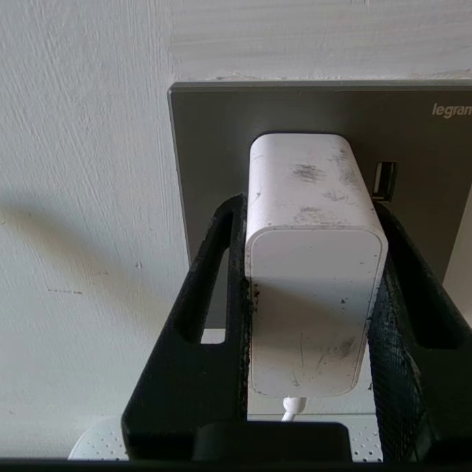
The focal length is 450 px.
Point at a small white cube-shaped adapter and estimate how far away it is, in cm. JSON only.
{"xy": [316, 244], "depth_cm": 9.3}
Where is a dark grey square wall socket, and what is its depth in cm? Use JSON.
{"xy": [410, 124], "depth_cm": 12.1}
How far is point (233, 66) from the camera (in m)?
0.121
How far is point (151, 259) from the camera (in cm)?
15.6
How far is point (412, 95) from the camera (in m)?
0.118
